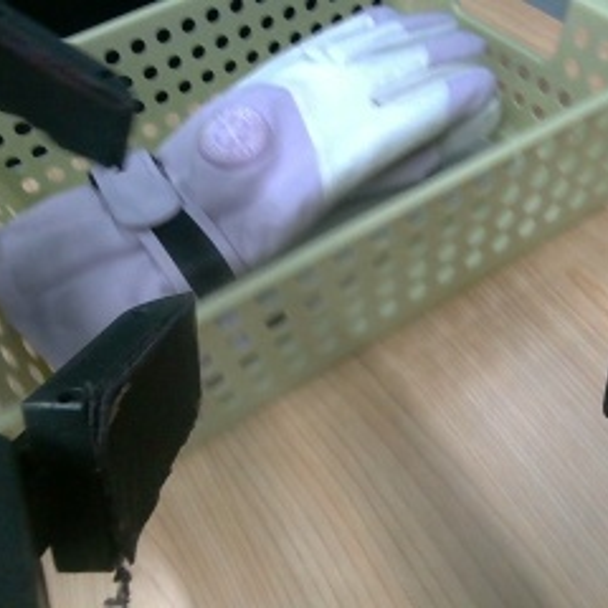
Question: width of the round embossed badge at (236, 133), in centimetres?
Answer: 2.9 centimetres

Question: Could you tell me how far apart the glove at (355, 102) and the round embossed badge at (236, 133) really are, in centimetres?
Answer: 5.2 centimetres

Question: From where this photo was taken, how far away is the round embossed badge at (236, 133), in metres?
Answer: 0.231 metres

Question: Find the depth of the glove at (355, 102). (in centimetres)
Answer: 23.5 centimetres

